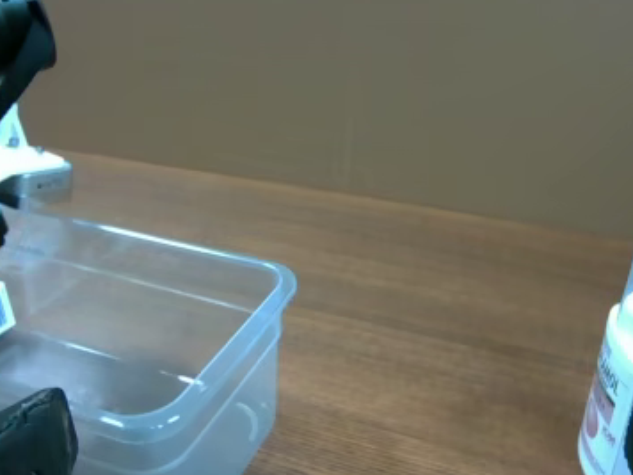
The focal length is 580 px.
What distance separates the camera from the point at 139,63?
698 millimetres

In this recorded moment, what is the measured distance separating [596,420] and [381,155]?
0.397 m

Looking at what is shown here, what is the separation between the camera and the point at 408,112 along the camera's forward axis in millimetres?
602

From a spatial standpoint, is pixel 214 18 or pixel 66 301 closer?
pixel 66 301

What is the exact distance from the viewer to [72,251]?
1.239 ft

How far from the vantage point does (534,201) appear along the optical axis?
23.40 inches

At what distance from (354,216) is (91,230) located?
0.311 meters

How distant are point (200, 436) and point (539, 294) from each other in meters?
0.338

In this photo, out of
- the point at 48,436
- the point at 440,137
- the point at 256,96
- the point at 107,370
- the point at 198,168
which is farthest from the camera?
the point at 198,168

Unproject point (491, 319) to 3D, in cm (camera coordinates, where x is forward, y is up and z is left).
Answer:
(45.0, -6.4, -13.9)

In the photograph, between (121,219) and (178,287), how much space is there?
28.5cm

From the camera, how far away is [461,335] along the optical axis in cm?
43.1

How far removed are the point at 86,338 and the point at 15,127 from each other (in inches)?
5.86

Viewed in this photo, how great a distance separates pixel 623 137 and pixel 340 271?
30.5cm

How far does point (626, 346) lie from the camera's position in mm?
265

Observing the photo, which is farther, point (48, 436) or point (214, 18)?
point (214, 18)

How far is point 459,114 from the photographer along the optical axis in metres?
0.582

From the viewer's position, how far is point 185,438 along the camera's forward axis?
0.230m

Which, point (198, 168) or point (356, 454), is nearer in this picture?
point (356, 454)

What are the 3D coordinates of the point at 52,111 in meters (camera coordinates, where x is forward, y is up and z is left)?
(0.778, 0.167, 0.344)

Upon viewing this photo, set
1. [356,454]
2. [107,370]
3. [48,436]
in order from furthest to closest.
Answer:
[107,370], [356,454], [48,436]

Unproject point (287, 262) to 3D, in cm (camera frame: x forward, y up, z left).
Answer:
(52.7, -2.2, 2.5)

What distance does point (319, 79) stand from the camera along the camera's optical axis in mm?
622
